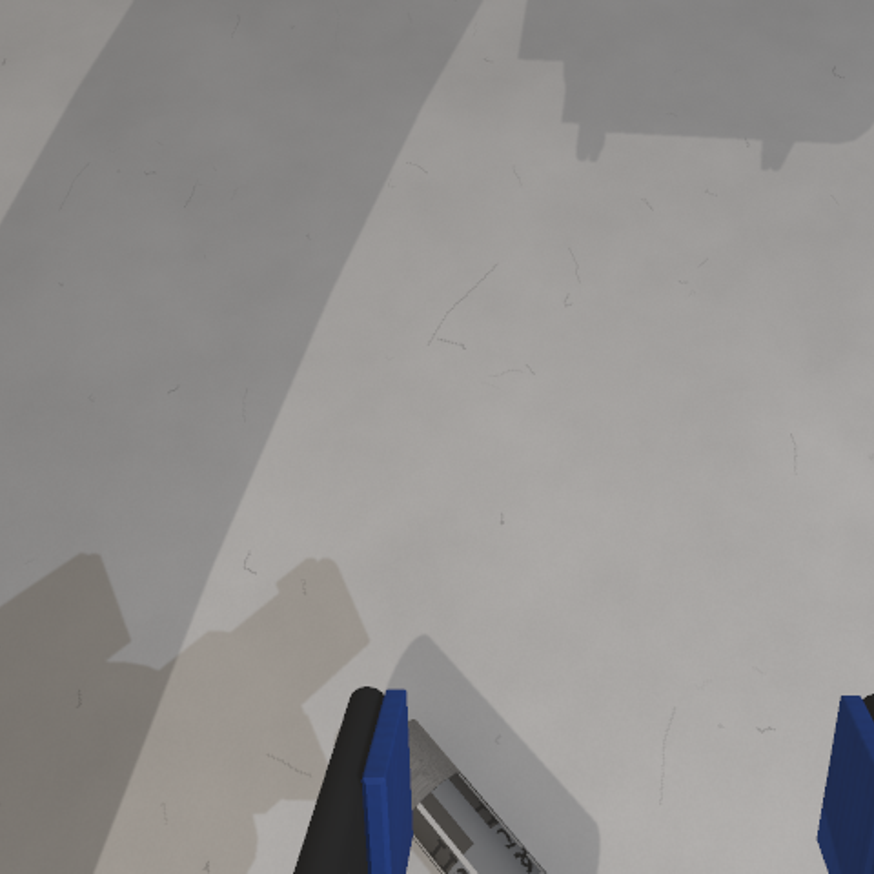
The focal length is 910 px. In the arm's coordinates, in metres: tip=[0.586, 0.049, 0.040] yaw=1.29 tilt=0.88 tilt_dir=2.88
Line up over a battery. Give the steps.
Battery: at (457, 818)
Going straight down, the gripper lands at: (592, 852)
Offset right in the image ≈ -0.032 m
Offset up in the image ≈ 0.005 m
Image right, in the arm's axes = (cos(yaw), sin(yaw)) = (cos(1.29), sin(1.29)) = (0.277, 0.961)
Image up, in the arm's axes = (-sin(yaw), cos(yaw)) = (-0.961, 0.277)
Move = offset right × image right + offset up × image up = -0.032 × (0.277, 0.961) + 0.005 × (-0.961, 0.277) = (-0.014, -0.029) m
Goal = tip + move = (0.586, 0.049) + (-0.014, -0.029) = (0.572, 0.020) m
Length of the move = √((-0.014)² + (-0.029)²) = 0.032 m
Lined up to begin with (within 0.02 m)? 0.032 ≥ 0.02, so no
